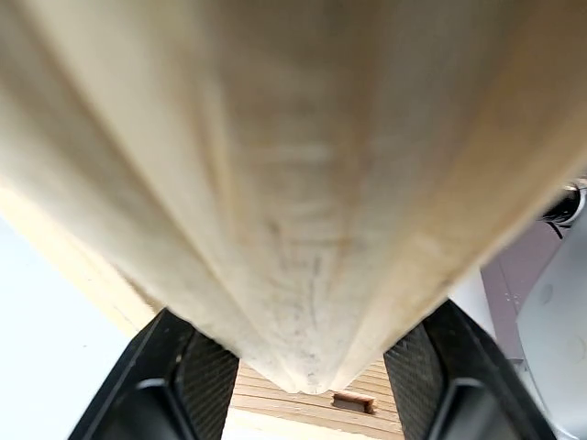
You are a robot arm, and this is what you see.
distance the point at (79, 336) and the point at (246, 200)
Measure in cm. 35.4
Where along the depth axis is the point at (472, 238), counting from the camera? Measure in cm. 5.3
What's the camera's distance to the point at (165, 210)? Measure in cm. 5.2
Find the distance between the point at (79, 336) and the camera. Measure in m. 0.296
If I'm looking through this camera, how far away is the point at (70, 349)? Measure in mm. 283
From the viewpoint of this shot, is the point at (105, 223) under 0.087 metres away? yep
